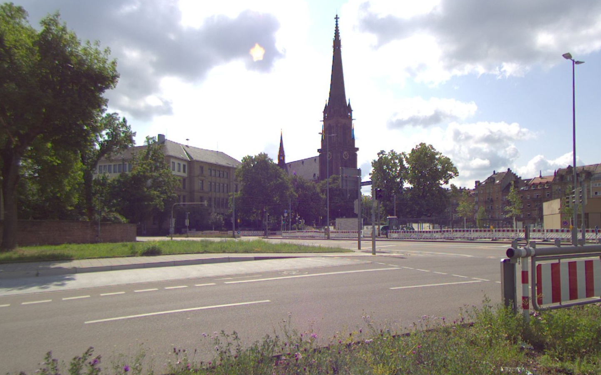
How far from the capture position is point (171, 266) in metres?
13.0

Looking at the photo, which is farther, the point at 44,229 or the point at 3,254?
the point at 44,229

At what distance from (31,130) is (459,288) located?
60.9ft

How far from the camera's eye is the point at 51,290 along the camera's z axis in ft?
30.5

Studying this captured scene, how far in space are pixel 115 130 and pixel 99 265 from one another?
50970mm

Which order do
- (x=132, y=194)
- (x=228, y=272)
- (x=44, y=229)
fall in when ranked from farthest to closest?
(x=132, y=194) > (x=44, y=229) > (x=228, y=272)

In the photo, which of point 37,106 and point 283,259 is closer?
point 283,259

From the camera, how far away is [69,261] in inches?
538

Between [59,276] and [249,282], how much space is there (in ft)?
19.4

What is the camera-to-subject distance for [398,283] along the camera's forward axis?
29.7 ft

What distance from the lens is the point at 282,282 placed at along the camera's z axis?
9.18m

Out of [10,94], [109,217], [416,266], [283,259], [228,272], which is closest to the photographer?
[228,272]

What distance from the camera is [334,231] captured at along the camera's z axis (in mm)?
56749

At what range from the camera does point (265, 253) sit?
52.8 feet

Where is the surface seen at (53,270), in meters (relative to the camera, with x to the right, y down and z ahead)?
(-7.49, 2.41, 12.34)

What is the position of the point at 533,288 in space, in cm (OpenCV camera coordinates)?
(287, 119, 497)

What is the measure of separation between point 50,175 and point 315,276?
3252 cm

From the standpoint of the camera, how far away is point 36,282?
10576 mm

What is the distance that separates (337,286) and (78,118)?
1490cm

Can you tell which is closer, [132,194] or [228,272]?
[228,272]

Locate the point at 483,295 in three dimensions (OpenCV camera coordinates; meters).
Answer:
(3.55, 2.01, 7.82)

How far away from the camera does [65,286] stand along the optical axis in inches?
389

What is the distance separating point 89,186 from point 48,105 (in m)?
44.1
